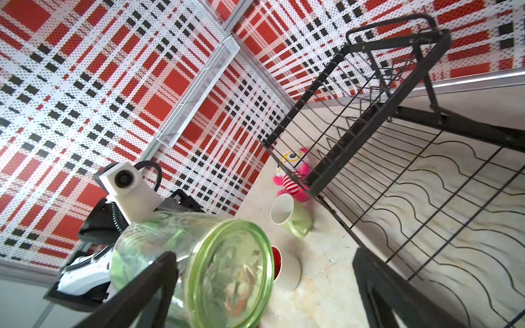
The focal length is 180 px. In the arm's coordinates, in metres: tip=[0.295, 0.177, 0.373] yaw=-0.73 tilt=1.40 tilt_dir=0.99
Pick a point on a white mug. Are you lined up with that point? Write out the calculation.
White mug: pixel (287, 277)
Where the gripper would land if it went straight down: below the picture
Gap right in the picture ≈ -0.208 m
Gap up in the picture ≈ 0.133 m
Picture right, in the arm's axes = (cos(yaw), sin(yaw)) = (cos(-0.73), sin(-0.73)) = (0.745, -0.667)
Picture up, in the arm's axes = (-sin(yaw), cos(yaw)) = (0.667, 0.745)
Move = gap right × picture right + gap up × picture up = -0.208 × (0.745, -0.667) + 0.133 × (0.667, 0.745) = (-0.066, 0.238) m
New position = tip + move = (0.295, 0.177) + (-0.066, 0.238) = (0.229, 0.415) m
Length of the move = √((-0.066)² + 0.238²) = 0.247 m
Lined up (within 0.02 m)? 0.247 ≥ 0.02, so no
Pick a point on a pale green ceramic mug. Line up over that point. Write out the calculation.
Pale green ceramic mug: pixel (292, 215)
Where the gripper would land if it went straight down: below the picture
Gap right in the picture ≈ -0.141 m
Gap up in the picture ≈ 0.236 m
Picture right, in the arm's axes = (cos(yaw), sin(yaw)) = (cos(-0.73), sin(-0.73)) = (0.745, -0.667)
Picture up, in the arm's axes = (-sin(yaw), cos(yaw)) = (0.667, 0.745)
Move = gap right × picture right + gap up × picture up = -0.141 × (0.745, -0.667) + 0.236 × (0.667, 0.745) = (0.052, 0.270) m
New position = tip + move = (0.295, 0.177) + (0.052, 0.270) = (0.347, 0.447) m
Length of the move = √(0.052² + 0.270²) = 0.275 m
Lined up before moving (within 0.02 m)? 0.275 ≥ 0.02, so no
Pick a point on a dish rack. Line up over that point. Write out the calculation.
Dish rack: pixel (416, 176)
Where the gripper would land if it went straight down: below the picture
Gap right in the picture ≈ 0.124 m
Gap up in the picture ≈ 0.237 m
Picture right, in the arm's axes = (cos(yaw), sin(yaw)) = (cos(-0.73), sin(-0.73)) = (0.745, -0.667)
Picture up, in the arm's axes = (-sin(yaw), cos(yaw)) = (0.667, 0.745)
Move = gap right × picture right + gap up × picture up = 0.124 × (0.745, -0.667) + 0.237 × (0.667, 0.745) = (0.250, 0.094) m
New position = tip + move = (0.295, 0.177) + (0.250, 0.094) = (0.545, 0.271) m
Length of the move = √(0.250² + 0.094²) = 0.267 m
Lined up before moving (within 0.02 m)? 0.267 ≥ 0.02, so no
